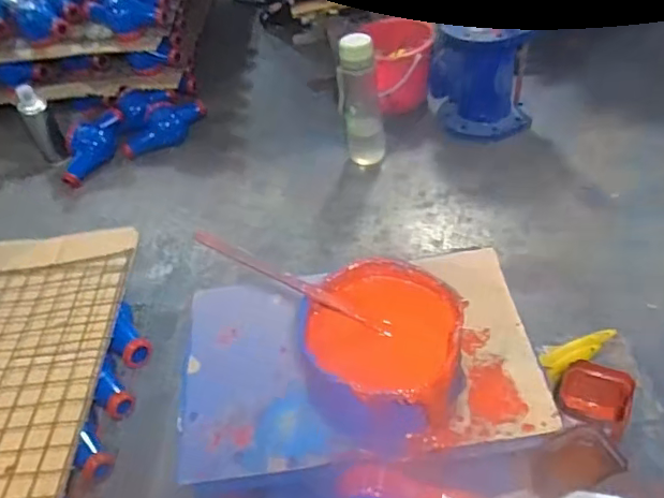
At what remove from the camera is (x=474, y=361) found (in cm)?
64.1

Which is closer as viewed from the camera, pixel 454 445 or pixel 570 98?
pixel 454 445

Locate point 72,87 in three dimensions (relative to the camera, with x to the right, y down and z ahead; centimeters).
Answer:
(-61.1, -38.1, 143.9)

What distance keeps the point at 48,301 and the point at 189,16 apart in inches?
37.01

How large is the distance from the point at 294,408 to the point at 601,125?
1.057 meters

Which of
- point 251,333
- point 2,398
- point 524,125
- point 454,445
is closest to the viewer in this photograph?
point 454,445

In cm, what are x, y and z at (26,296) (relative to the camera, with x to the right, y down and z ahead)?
(-49.6, 7.8, 99.3)

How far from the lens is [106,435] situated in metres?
0.916

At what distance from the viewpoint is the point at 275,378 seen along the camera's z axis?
669 mm

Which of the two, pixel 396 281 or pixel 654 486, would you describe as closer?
pixel 396 281

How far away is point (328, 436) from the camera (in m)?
0.610

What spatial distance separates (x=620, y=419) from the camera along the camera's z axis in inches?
30.03

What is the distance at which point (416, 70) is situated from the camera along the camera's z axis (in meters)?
1.338

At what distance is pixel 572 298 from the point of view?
0.998 m

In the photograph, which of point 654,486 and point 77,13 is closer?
point 654,486

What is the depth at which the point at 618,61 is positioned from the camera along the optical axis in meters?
1.435

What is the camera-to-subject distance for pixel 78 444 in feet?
2.738

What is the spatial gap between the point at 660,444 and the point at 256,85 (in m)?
1.228

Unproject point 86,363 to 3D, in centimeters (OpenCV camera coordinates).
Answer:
(-35.8, 16.7, 89.0)

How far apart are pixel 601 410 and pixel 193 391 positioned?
0.524 m

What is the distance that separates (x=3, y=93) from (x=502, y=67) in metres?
1.134

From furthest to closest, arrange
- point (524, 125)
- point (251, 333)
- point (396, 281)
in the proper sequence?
point (524, 125), point (251, 333), point (396, 281)

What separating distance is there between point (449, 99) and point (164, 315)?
763mm
